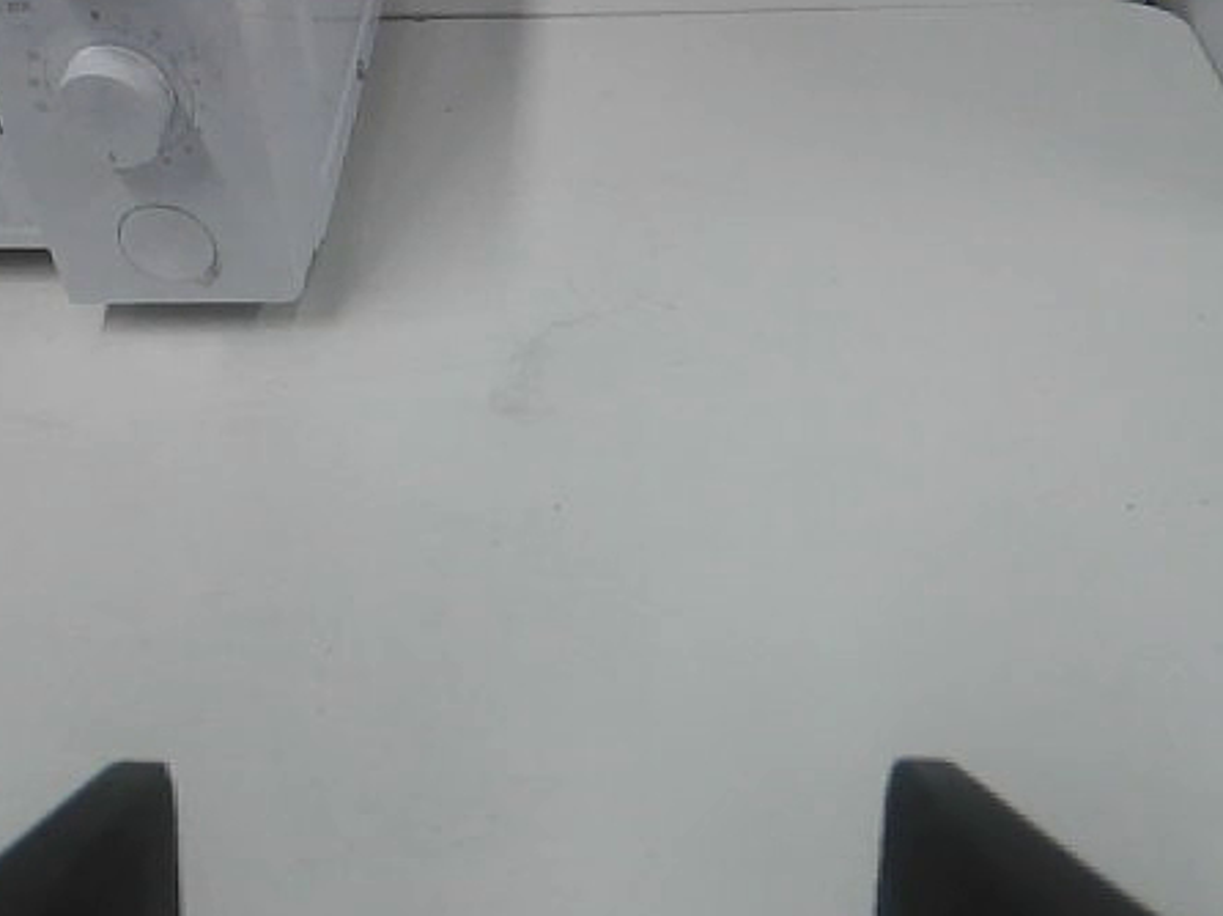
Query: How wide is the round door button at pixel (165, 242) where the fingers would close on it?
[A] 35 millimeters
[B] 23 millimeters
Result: A
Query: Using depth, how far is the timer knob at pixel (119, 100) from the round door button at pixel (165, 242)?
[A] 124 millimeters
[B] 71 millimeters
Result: B
